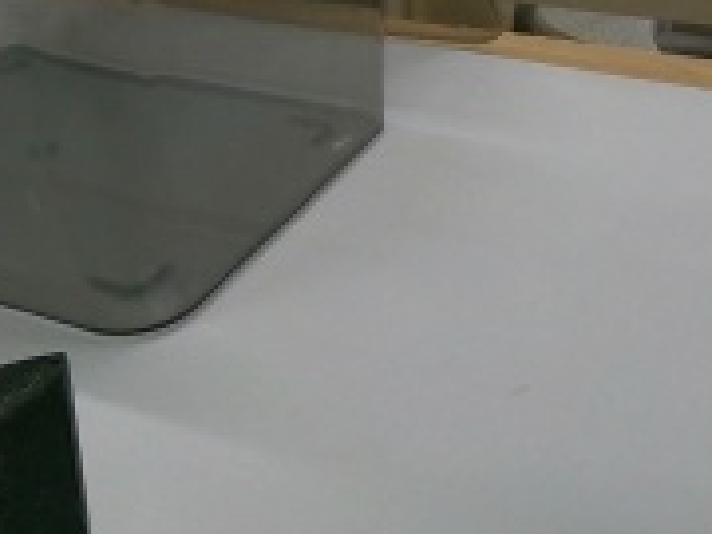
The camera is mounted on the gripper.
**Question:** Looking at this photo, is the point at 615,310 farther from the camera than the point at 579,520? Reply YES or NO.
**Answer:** YES

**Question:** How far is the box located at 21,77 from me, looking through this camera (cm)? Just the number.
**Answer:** 20.1

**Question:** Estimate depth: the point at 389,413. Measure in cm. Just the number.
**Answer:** 21.2

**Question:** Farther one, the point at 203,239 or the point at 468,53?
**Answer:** point at 468,53

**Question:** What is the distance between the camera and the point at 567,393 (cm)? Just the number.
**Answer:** 21.5

